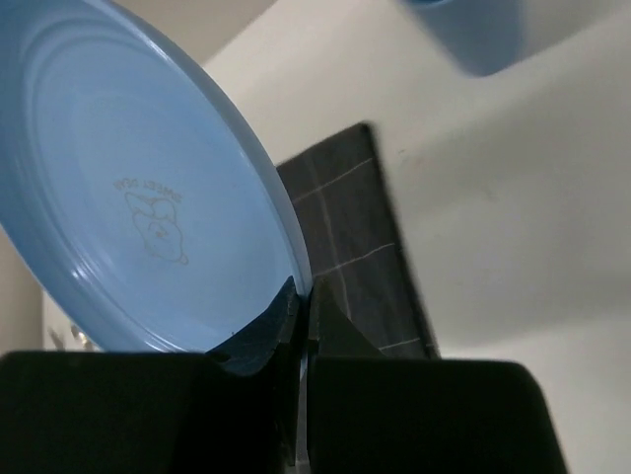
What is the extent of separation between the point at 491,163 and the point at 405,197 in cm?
8.2

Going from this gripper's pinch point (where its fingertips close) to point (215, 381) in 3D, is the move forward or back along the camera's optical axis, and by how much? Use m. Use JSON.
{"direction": "back", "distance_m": 0.111}

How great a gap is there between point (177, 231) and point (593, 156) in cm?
30.3

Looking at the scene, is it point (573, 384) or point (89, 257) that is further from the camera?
point (573, 384)

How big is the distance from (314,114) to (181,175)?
315 mm

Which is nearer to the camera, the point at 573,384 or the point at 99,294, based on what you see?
the point at 99,294

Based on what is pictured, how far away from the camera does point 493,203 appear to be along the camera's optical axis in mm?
329

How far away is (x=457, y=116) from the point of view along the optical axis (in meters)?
0.356

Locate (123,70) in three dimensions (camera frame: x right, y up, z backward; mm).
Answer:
(-76, 62, -145)

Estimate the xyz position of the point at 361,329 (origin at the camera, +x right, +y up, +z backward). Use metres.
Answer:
(0.036, -0.093, -0.379)

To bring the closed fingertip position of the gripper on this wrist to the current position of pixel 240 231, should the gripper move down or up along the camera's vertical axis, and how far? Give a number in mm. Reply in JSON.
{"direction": "up", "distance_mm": 20}

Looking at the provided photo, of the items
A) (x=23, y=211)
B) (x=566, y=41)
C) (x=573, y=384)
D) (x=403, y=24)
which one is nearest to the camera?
(x=23, y=211)

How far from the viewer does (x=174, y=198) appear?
0.170 metres

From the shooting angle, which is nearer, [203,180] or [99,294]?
[203,180]

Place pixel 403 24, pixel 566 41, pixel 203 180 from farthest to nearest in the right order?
pixel 403 24 > pixel 566 41 > pixel 203 180

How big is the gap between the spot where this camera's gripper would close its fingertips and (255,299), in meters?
0.036

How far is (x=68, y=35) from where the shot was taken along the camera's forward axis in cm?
14.7

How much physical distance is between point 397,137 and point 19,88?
302 millimetres

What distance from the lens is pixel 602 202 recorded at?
0.943 feet

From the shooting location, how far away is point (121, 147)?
17.1 centimetres

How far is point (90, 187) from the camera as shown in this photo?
0.642 ft

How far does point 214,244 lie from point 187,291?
4.1 cm

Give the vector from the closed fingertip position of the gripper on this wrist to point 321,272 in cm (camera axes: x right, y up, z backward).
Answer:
(0.3, -2.1, -26.4)

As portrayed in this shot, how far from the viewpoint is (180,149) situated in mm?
154

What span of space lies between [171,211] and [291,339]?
0.374ft

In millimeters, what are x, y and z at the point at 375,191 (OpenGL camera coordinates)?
(51, 43, -389)

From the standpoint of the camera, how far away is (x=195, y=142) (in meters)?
0.148
